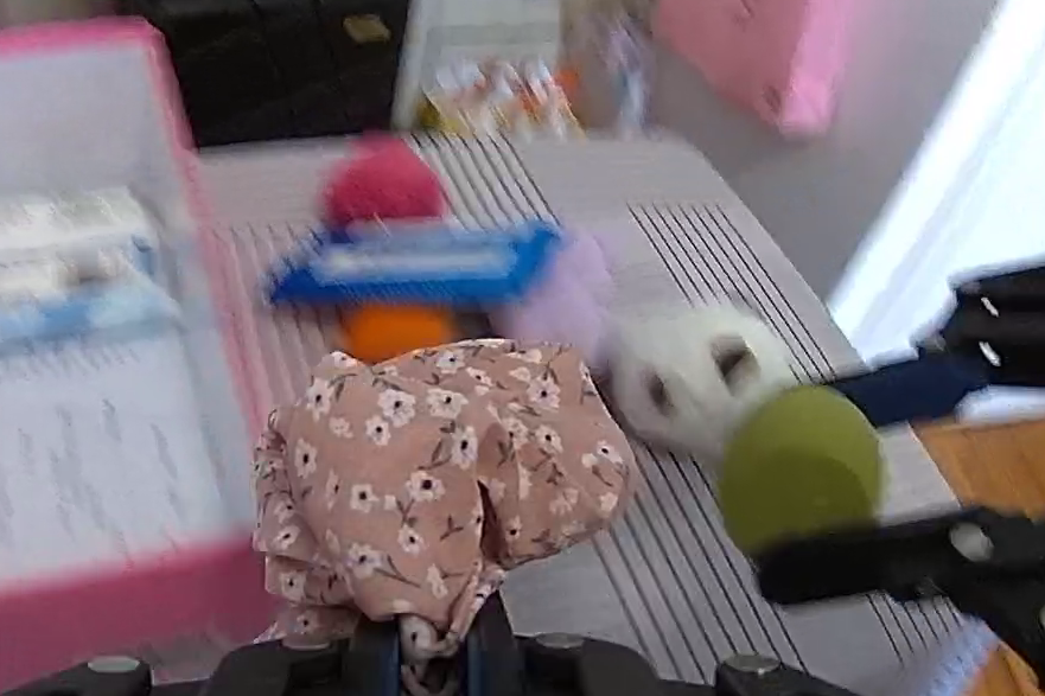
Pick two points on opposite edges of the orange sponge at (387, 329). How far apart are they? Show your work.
Actual span ≈ 5.1 cm
Endpoints: (342, 342), (448, 312)
Apparent span = √((448 − 342)² + (342 − 312)²) = 110 px
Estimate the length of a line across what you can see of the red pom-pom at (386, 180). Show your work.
Actual span ≈ 5.8 cm
Endpoints: (327, 187), (436, 175)
Apparent span = √((436 − 327)² + (187 − 175)²) = 110 px
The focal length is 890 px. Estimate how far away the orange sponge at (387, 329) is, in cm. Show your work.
Distance from the camera = focal length × actual span ÷ apparent span = 890 × 5.1 ÷ 110 = 41.3 cm
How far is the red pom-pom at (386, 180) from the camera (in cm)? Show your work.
Distance from the camera = focal length × actual span ÷ apparent span = 890 × 5.8 ÷ 110 = 46.9 cm
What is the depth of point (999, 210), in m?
0.973
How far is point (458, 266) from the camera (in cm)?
38.1
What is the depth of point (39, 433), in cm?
35.6
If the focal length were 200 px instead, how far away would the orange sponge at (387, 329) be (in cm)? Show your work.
Distance from the camera = focal length × actual span ÷ apparent span = 200 × 5.1 ÷ 110 = 9.3 cm
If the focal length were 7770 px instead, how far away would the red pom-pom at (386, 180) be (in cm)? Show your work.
Distance from the camera = focal length × actual span ÷ apparent span = 7770 × 5.8 ÷ 110 = 409.7 cm
